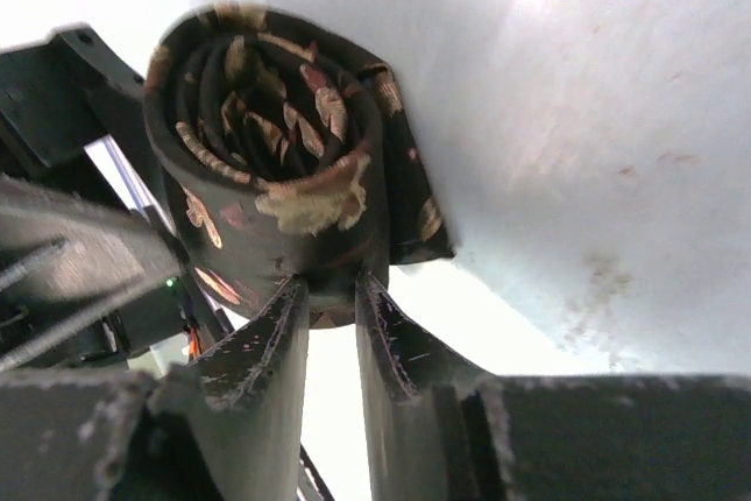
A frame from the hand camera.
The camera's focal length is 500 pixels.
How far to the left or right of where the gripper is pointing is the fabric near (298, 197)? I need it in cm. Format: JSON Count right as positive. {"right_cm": -0.8}
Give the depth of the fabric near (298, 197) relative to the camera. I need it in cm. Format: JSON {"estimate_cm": 12.6}
